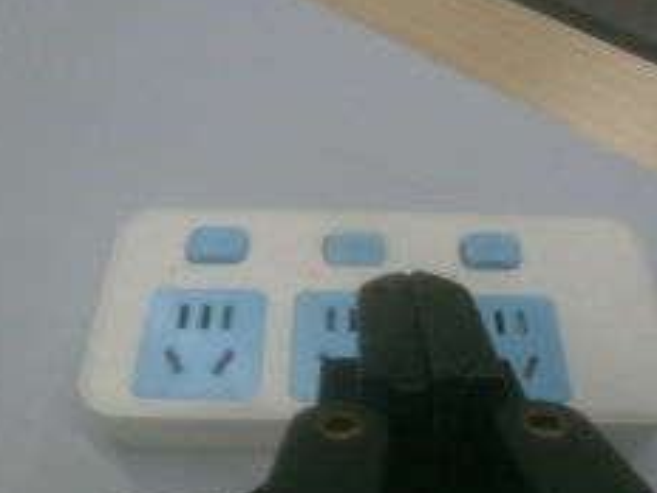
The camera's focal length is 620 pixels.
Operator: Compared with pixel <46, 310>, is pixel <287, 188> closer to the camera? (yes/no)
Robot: no
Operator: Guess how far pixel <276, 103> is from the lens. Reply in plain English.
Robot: The estimated depth of pixel <276, 103> from the camera is 27.6 centimetres.
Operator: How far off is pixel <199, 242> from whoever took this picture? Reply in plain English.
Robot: In camera coordinates, pixel <199, 242> has a depth of 19.0 centimetres.
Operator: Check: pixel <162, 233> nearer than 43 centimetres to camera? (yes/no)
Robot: yes
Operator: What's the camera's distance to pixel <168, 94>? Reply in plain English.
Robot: Pixel <168, 94> appears at a camera distance of 27.9 centimetres.
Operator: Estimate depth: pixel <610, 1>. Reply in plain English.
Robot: From where the picture was taken, pixel <610, 1> is about 153.8 centimetres away.
